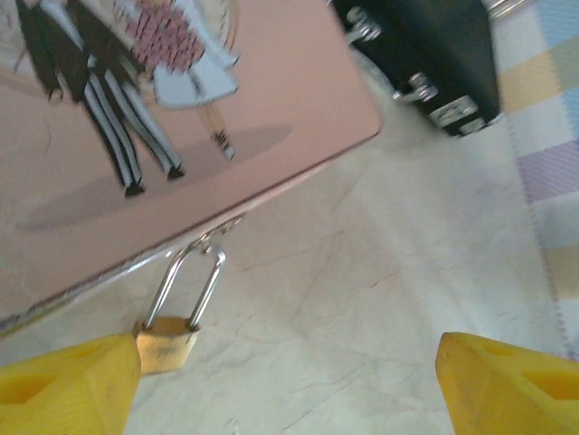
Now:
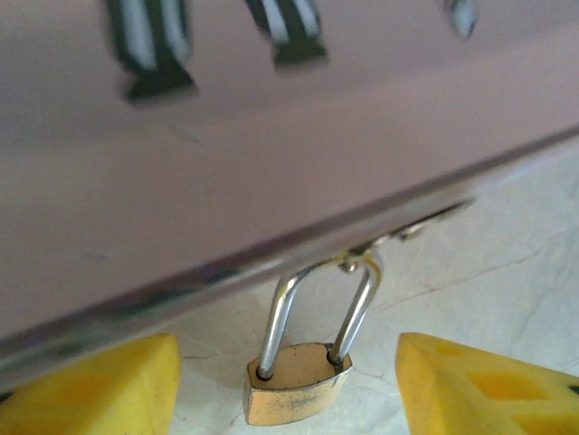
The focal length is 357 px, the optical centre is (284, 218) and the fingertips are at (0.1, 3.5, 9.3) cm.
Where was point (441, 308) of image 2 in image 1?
[253, 281]
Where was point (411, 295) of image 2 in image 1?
[233, 272]
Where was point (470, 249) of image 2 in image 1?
[271, 244]
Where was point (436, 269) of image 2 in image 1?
[249, 256]
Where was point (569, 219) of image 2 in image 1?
[332, 227]
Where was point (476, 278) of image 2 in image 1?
[275, 262]
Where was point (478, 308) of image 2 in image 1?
[277, 281]
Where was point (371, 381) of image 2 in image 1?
[208, 326]
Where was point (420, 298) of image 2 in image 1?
[239, 274]
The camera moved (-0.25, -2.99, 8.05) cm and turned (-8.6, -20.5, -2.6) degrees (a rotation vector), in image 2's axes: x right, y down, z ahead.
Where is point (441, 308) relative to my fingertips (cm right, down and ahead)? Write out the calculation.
Same point in image 1: (253, 281)
Lens distortion: small
Without the rotation = (253, 281) rotated by (8.6, 20.5, 2.6) degrees = (381, 229)
Disparity in y = 229 - 308 = -79 px
Pixels from centre = 229 - 218 = 11 px
Depth = (focal length * move down - pixels from centre * move ahead) / disparity = (357 * (-2.99) - 11 * 8.05) / (-79) = (-1067.43 - 88.55) / (-79) = -1155.98 / (-79) = 14.6 cm
Right of the camera = (x - centre x) * depth / focal length = (441 - 284) * 14.6 / 357 = 6.4 cm
Down from the camera = (y - centre y) * depth / focal length = (308 - 218) * 14.6 / 357 = 3.7 cm
From the fingertips = (right, down, depth) - fingertips = (6.4, 3.7, 14.6) - (0.1, 3.5, 9.3) = (6.3, 0.2, 5.3) cm
Is that point where the fingertips would close? no
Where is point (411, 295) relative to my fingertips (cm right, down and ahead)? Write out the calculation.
Same point in image 1: (233, 272)
Lens distortion: small
Without the rotation = (233, 272) rotated by (8.6, 20.5, 2.6) degrees = (361, 218)
Disparity in y = 218 - 295 = -77 px
Pixels from centre = 218 - 218 = 0 px
Depth = (focal length * move down - pixels from centre * move ahead) / disparity = (357 * (-2.99) - 0 * 8.05) / (-77) = (-1067.43 - 0) / (-77) = -1067.43 / (-77) = 13.9 cm
Right of the camera = (x - centre x) * depth / focal length = (411 - 284) * 13.9 / 357 = 4.9 cm
Down from the camera = (y - centre y) * depth / focal length = (295 - 218) * 13.9 / 357 = 3.0 cm
From the fingertips = (right, down, depth) - fingertips = (4.9, 3.0, 13.9) - (0.1, 3.5, 9.3) = (4.8, -0.5, 4.6) cm
Is that point where the fingertips would close? no
